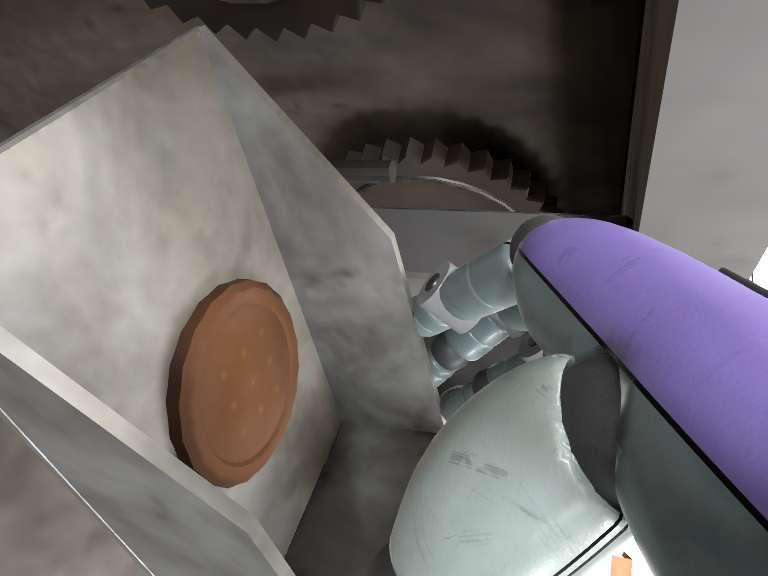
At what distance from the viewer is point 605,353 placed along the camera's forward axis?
8.9cm

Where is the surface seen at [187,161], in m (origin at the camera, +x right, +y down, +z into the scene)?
(-0.046, -0.030, 0.135)

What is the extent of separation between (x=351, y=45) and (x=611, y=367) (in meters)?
0.522

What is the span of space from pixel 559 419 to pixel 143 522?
0.267ft

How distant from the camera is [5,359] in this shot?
0.083 m

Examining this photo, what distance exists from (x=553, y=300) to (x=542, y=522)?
0.038 metres

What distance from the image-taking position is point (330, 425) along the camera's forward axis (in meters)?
0.216

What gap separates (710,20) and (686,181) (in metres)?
0.073

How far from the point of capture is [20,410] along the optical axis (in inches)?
3.68

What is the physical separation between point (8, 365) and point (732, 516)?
93mm

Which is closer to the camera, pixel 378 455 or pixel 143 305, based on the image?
pixel 143 305

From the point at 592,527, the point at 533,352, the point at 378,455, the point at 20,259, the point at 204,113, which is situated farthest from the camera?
the point at 378,455

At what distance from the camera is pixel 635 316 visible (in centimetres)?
8.1

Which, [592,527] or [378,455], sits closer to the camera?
[592,527]

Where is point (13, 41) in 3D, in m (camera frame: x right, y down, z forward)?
(-0.416, -0.276, 0.649)

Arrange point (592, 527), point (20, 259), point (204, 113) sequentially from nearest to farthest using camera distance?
point (592, 527) → point (20, 259) → point (204, 113)

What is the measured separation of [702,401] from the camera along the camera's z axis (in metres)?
0.064

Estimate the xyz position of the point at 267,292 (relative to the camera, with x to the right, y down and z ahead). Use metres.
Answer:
(-0.032, 0.001, 0.160)

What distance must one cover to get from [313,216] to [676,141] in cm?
12.8

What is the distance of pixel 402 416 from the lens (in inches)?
8.38

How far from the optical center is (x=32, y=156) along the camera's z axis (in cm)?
9.9

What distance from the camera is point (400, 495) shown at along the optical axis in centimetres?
19.6

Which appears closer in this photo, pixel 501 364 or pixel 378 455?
pixel 501 364
